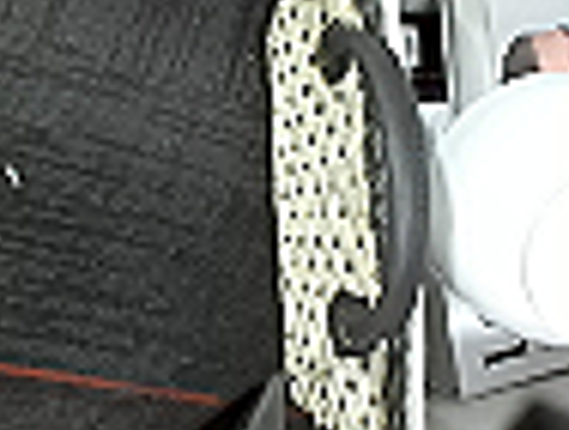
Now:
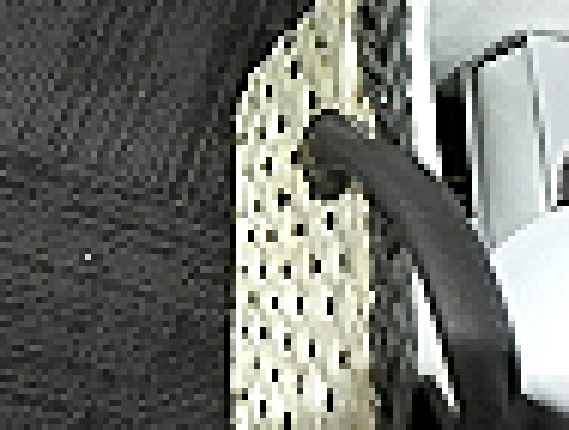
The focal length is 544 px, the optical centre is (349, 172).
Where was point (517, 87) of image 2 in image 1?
[474, 1]
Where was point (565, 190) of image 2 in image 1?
[505, 75]
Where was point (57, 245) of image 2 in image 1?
[145, 136]
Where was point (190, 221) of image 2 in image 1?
[237, 119]
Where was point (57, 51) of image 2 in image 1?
out of view
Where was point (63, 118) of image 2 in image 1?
[141, 43]
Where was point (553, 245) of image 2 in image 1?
[490, 105]
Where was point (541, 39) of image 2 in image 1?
out of view
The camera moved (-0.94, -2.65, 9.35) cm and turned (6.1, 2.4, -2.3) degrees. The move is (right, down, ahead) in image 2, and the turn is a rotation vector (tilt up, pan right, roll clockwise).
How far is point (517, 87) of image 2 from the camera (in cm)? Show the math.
Same point in image 1: (474, 1)
Lens distortion: small
Corrected for the turn = (474, 1) rotated by (-6.1, -2.4, 2.3) degrees = (453, 68)
Disparity in x = 453 - 517 = -64 px
Pixels from centre = 453 - 349 = 104 px
Depth = (focal length · move right - pixels from centre · move ahead) / disparity = (544 · (-0.94) - 104 · 9.35) / (-64) = (-511.36 - 972.4) / (-64) = -1483.76 / (-64) = 23.2 cm
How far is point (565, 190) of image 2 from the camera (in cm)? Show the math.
Same point in image 1: (505, 75)
Lens distortion: small
Corrected for the turn = (505, 75) rotated by (-6.1, -2.4, 2.3) degrees = (481, 140)
Disparity in x = 481 - 565 = -84 px
Pixels from centre = 481 - 349 = 132 px
Depth = (focal length · move right - pixels from centre · move ahead) / disparity = (544 · (-0.94) - 132 · 9.35) / (-84) = (-511.36 - 1234.2) / (-84) = -1745.56 / (-84) = 20.8 cm
